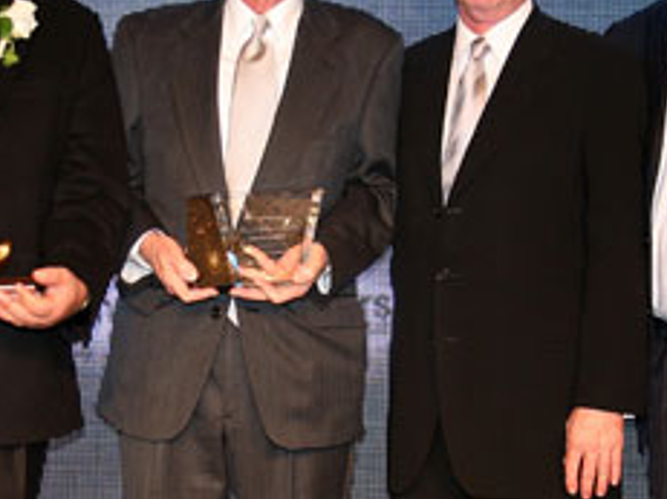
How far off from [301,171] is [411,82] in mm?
342

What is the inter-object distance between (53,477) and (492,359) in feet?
4.79

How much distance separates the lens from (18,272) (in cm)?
253

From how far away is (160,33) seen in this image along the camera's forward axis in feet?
9.93

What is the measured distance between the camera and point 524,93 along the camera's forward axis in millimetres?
2844

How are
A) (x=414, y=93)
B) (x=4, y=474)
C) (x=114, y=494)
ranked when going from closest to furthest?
(x=4, y=474)
(x=414, y=93)
(x=114, y=494)

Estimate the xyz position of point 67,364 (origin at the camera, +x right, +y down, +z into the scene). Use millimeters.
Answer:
(-530, 231, 2655)

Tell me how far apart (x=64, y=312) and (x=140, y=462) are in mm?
480

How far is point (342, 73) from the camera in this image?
2943 millimetres

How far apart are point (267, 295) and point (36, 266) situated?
47 cm

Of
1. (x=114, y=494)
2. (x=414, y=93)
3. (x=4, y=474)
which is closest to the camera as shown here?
(x=4, y=474)

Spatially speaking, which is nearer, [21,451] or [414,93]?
[21,451]

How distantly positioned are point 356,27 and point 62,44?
2.26 ft

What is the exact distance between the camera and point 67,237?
2561mm

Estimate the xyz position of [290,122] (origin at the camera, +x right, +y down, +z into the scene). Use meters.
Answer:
(-0.09, -0.27, 2.88)

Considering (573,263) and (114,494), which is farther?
(114,494)

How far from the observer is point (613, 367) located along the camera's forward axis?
2.76 meters

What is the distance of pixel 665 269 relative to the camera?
117 inches

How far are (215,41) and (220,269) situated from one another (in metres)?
0.60

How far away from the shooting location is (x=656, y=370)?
301cm

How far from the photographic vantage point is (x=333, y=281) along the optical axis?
2840 millimetres

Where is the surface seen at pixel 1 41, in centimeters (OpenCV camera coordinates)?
(-65, -41, 261)

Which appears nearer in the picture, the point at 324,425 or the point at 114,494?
the point at 324,425
